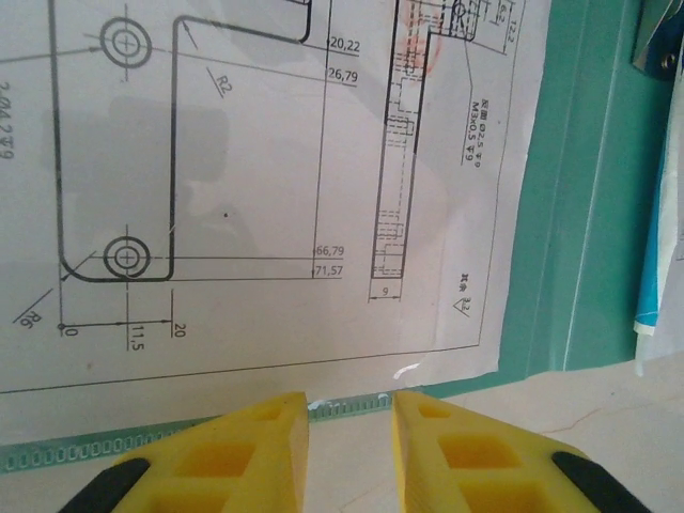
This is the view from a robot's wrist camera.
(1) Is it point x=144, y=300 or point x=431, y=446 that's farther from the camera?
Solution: point x=144, y=300
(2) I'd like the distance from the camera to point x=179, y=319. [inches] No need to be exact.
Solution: 4
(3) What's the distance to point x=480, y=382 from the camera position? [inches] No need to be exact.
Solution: 5
